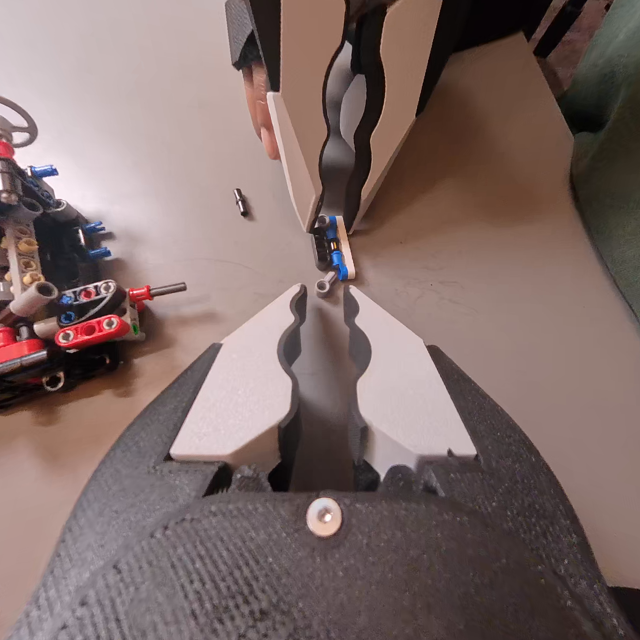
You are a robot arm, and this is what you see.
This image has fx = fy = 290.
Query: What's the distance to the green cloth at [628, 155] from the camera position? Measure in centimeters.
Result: about 17.1 cm
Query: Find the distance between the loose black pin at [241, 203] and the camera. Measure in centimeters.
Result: about 16.8 cm
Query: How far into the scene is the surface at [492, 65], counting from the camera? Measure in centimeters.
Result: about 23.1 cm
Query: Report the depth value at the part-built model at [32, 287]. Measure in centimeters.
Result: about 11.0 cm
